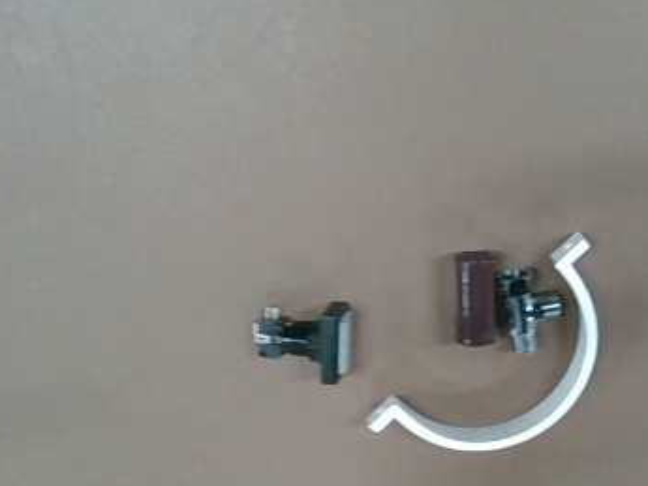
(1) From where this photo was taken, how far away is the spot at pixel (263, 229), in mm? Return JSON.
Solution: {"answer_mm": 505}
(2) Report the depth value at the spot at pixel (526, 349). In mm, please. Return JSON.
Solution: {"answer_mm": 489}
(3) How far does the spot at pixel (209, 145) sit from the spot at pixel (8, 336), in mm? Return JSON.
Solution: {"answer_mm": 197}
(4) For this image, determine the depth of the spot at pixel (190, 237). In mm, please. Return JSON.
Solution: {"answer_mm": 511}
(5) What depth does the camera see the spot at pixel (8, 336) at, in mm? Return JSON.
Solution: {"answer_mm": 537}
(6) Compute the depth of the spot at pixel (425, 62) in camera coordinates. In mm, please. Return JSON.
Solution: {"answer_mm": 474}
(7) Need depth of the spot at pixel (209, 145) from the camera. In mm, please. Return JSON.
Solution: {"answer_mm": 497}
